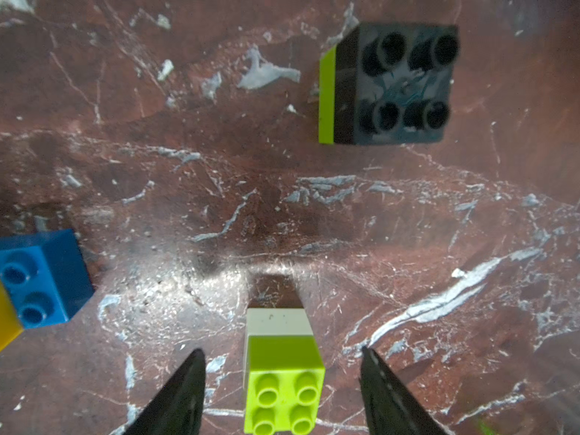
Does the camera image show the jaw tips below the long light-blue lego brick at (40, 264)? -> yep
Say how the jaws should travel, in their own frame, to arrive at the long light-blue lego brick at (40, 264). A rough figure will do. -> left: 9 cm, then up: 3 cm, then forward: 1 cm
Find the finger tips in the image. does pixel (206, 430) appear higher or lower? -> lower
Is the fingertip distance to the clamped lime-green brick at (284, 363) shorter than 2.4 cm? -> yep
